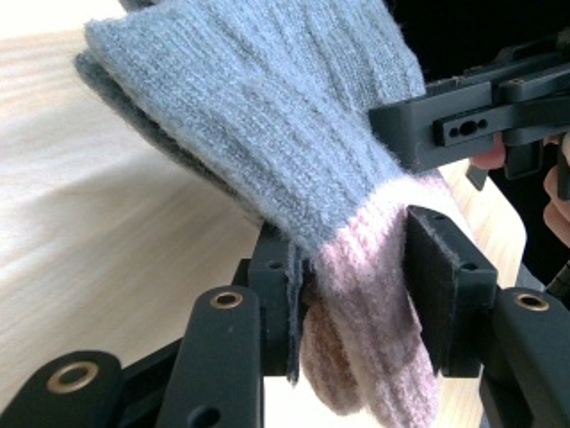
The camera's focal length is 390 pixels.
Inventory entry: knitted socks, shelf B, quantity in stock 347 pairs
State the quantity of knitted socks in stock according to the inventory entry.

The entry lists 347 pairs of knitted socks in stock.

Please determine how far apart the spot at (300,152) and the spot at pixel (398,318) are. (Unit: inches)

Roughly 2.0 inches in a straight line.

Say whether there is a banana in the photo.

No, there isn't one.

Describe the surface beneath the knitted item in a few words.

A light wooden tabletop

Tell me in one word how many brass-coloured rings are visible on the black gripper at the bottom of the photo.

Three

